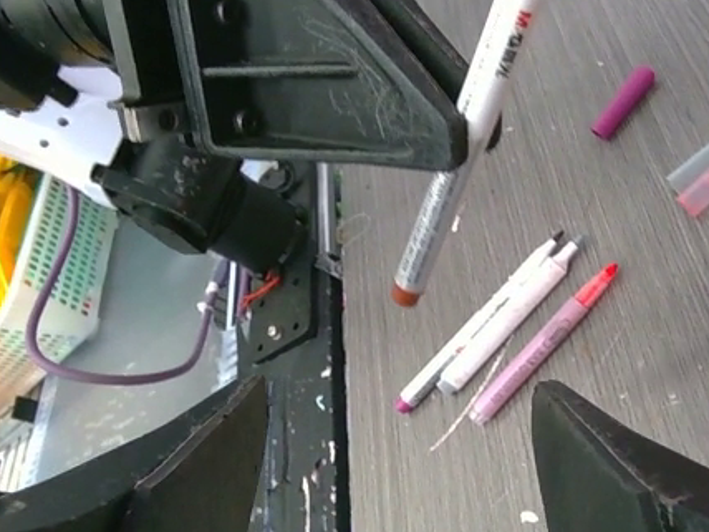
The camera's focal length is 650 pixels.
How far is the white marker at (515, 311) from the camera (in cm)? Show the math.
Physical size ~ 10.8 cm
Edge pixels: (442, 391), (580, 241)
Size in pixels = sqrt((580 - 442)**2 + (391 - 241)**2) = 204 px
Distance = focal length * physical size / size in pixels = 650 * 10.8 / 204 = 34.4 cm
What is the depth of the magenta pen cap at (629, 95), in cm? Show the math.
Physical size ~ 4.3 cm
Edge pixels: (598, 134), (651, 68)
Size in pixels = sqrt((651 - 598)**2 + (134 - 68)**2) = 85 px
Distance = focal length * physical size / size in pixels = 650 * 4.3 / 85 = 32.9 cm
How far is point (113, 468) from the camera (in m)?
0.09
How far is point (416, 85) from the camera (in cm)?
15.8
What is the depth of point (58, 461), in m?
0.67
